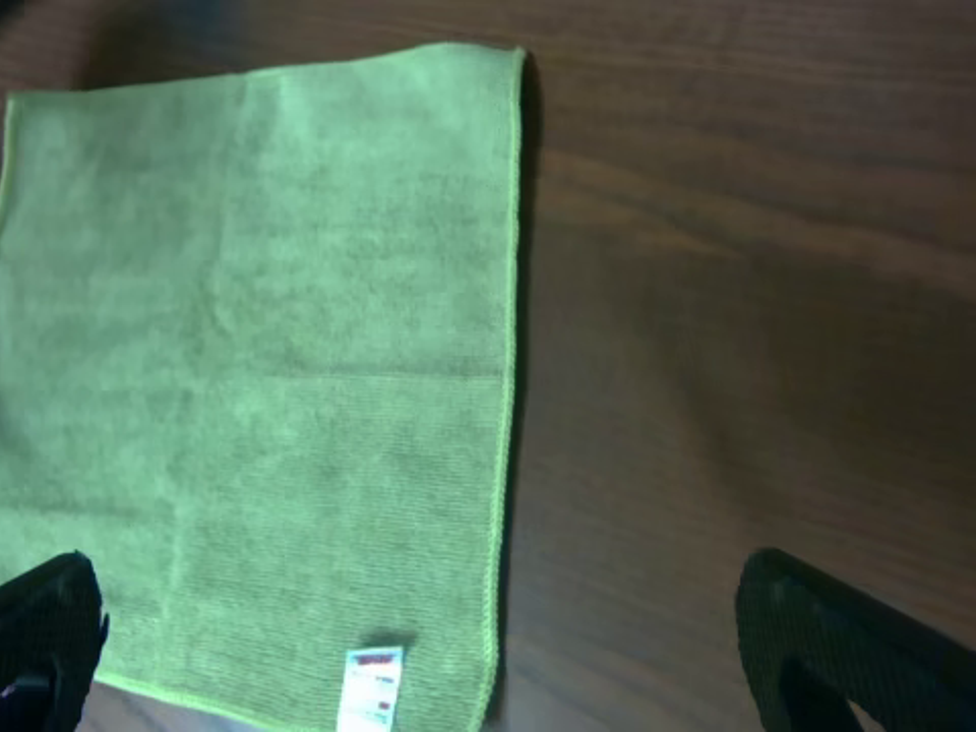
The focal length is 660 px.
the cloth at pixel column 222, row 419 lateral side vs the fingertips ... left
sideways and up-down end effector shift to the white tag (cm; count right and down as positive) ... (-1.5, 14.4)
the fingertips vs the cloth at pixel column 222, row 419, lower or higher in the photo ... lower
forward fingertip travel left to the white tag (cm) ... 10.9
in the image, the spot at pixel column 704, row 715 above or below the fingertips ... below
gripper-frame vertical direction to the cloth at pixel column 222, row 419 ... down
